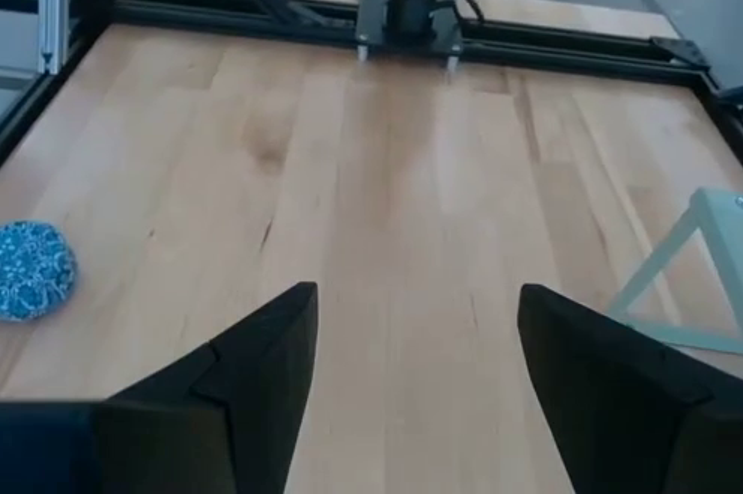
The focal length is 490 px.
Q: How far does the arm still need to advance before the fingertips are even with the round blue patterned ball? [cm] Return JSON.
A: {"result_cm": 17.8}
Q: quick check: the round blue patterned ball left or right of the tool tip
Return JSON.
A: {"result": "left"}
